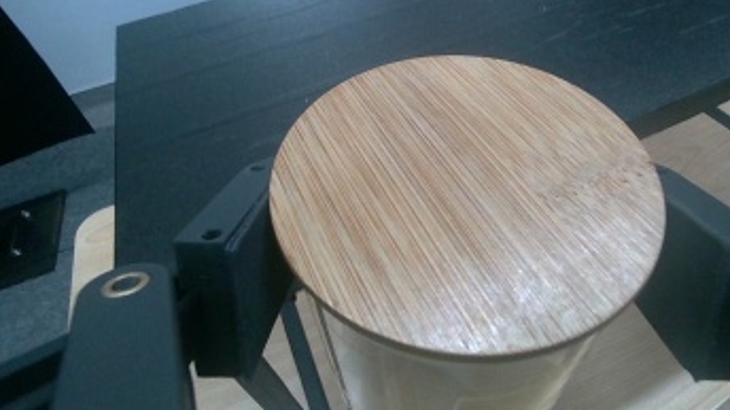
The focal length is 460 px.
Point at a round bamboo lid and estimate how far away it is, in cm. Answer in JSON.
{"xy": [467, 196], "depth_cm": 6.5}
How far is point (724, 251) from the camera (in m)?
0.07
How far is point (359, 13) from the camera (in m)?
0.25
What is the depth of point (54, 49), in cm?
145.6
